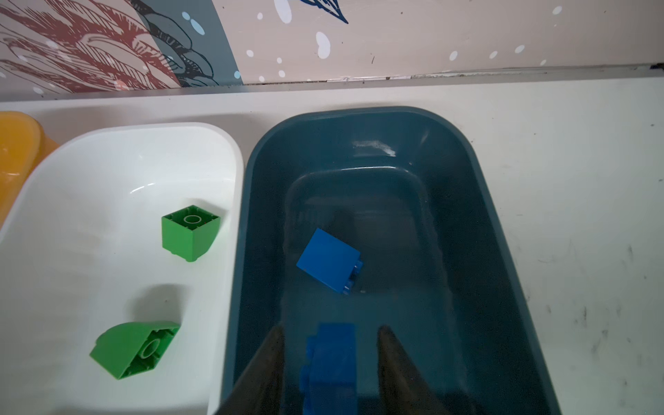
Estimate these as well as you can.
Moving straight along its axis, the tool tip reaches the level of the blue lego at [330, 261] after 0.074 m.
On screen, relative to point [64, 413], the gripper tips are higher.
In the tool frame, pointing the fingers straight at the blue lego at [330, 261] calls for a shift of 0.002 m right and 0.025 m down.
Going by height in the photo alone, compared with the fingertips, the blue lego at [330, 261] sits higher.
